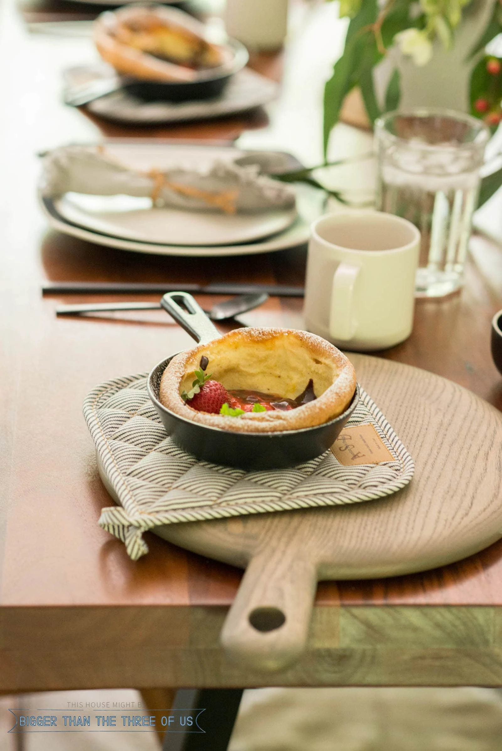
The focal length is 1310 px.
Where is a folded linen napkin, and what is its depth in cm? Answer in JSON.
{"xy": [162, 184], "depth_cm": 118.6}
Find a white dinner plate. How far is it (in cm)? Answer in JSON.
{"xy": [168, 246], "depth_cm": 112.6}
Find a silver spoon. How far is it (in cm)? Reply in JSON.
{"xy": [212, 313], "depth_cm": 104.3}
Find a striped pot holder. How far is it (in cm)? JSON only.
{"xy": [216, 486], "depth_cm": 81.0}
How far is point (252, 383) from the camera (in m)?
0.882
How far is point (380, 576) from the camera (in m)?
0.789
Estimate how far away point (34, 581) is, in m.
0.785
